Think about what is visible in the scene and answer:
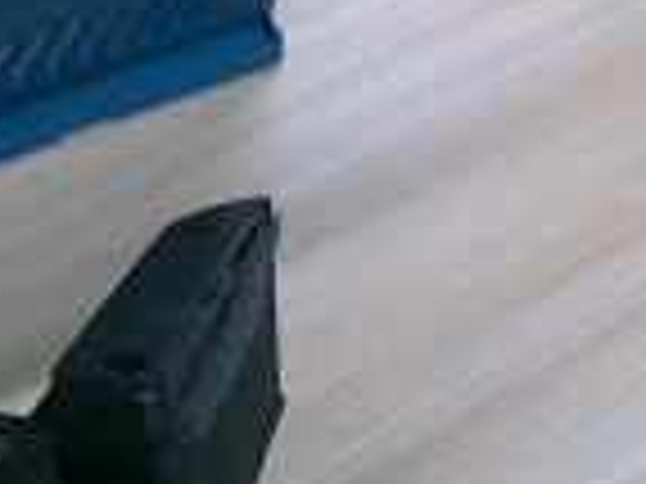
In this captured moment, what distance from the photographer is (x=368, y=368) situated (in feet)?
0.625

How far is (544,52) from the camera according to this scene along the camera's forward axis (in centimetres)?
22.8

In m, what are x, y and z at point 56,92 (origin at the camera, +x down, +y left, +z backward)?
(-0.029, 0.050, -0.196)

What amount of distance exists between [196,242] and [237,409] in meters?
0.016

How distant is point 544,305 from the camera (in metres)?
0.202

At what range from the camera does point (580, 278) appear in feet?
0.676

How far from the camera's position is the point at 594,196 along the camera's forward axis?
0.214m

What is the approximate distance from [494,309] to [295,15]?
0.079 meters

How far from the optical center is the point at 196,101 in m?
0.208

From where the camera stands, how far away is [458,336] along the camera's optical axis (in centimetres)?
19.6

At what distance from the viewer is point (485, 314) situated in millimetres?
199

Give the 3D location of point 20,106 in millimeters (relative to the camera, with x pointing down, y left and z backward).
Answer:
(-26, 57, -195)

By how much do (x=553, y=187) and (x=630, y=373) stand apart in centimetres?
4.4

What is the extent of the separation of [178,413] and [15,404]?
113 millimetres

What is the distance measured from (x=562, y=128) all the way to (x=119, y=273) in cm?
10.2

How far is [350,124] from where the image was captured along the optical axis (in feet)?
0.694

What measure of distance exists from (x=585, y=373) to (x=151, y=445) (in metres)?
0.143

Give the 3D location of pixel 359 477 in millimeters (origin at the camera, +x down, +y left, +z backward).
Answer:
(43, -7, -182)
